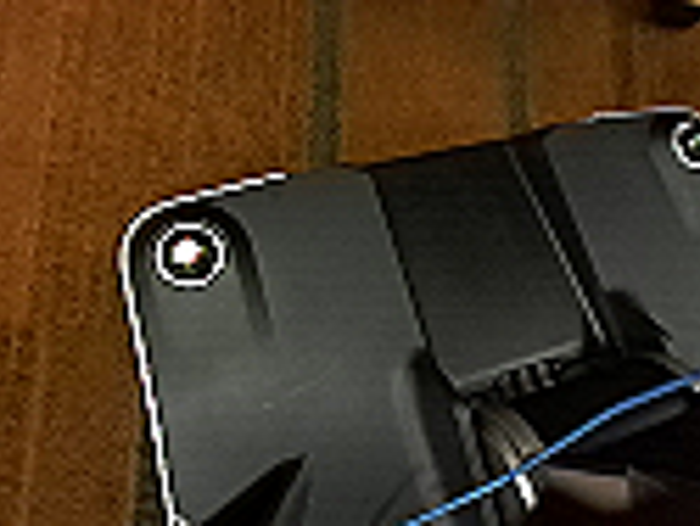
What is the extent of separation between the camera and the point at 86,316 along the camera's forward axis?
663mm

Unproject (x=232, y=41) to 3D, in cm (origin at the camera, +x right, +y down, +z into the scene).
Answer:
(-15.3, -29.0, 67.9)

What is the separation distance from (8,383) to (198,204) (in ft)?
1.314

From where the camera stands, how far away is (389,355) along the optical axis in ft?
1.402

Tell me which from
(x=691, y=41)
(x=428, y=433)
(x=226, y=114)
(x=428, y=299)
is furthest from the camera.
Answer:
(x=691, y=41)

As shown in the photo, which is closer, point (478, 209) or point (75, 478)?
point (478, 209)

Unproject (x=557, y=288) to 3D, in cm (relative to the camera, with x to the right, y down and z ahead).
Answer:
(21.0, 2.6, 50.1)

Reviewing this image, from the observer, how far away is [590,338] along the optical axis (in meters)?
0.487

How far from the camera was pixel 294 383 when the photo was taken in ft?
1.367

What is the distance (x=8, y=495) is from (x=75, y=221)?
13.08 inches

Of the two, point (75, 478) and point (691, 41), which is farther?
point (691, 41)

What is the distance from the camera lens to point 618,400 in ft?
1.176

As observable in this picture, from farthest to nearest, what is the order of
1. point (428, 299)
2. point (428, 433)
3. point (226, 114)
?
point (226, 114)
point (428, 299)
point (428, 433)

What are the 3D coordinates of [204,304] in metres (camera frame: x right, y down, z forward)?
(-0.118, 0.034, 0.424)

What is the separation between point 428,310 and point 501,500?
175 millimetres

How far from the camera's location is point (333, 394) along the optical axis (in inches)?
16.38

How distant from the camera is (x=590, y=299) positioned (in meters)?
0.489

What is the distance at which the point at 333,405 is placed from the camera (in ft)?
1.357

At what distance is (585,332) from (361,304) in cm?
23.1

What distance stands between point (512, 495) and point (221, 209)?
322 millimetres

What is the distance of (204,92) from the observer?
0.643 m

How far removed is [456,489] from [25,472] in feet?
1.760

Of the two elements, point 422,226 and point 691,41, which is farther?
point 691,41
